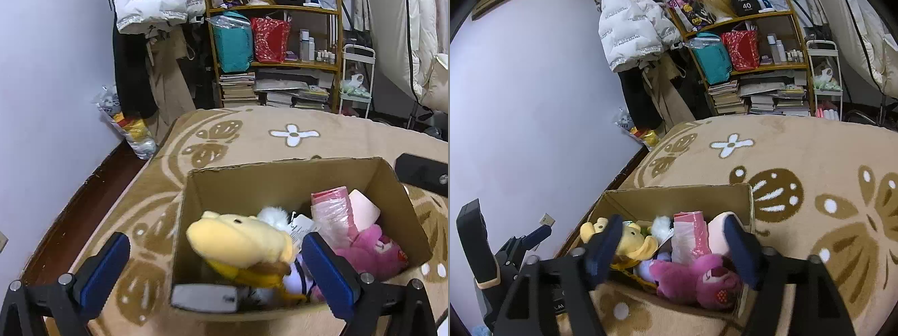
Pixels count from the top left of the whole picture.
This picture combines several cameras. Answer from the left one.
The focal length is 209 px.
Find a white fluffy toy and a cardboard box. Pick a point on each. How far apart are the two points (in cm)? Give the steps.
White fluffy toy: at (274, 215), depth ≈ 24.0 cm
Cardboard box: at (287, 174), depth ≈ 21.9 cm
Difference across the image ≈ 5.1 cm
Depth difference = 24.0 − 21.9 = 2.1 cm
Distance = √(difference across the image² + depth difference²) = √(5.1² + 2.1²) = 5.5 cm
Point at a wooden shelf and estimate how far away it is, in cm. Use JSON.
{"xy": [298, 65], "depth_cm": 92.7}
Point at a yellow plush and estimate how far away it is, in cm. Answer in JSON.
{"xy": [239, 241], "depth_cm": 13.9}
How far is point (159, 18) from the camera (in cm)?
59.4
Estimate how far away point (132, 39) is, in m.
0.760
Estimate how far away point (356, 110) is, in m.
1.099
